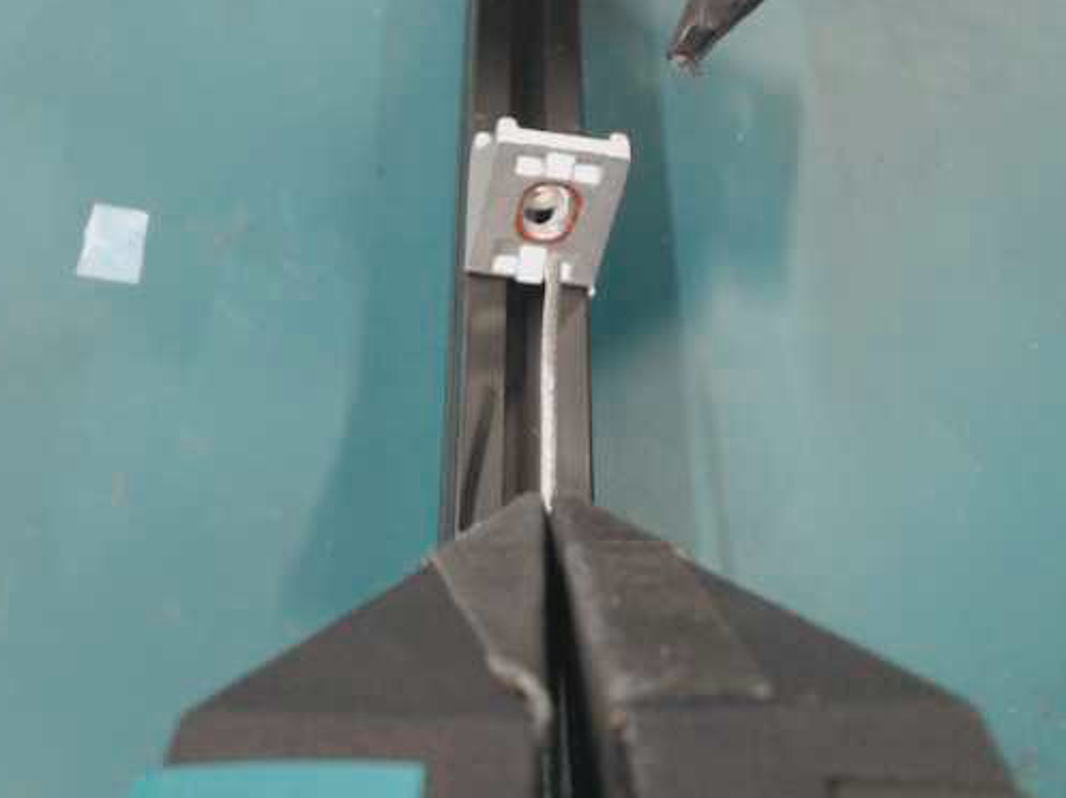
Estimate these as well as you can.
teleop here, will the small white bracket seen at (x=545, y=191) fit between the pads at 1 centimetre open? no
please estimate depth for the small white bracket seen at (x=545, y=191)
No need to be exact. Looks like 8 inches.
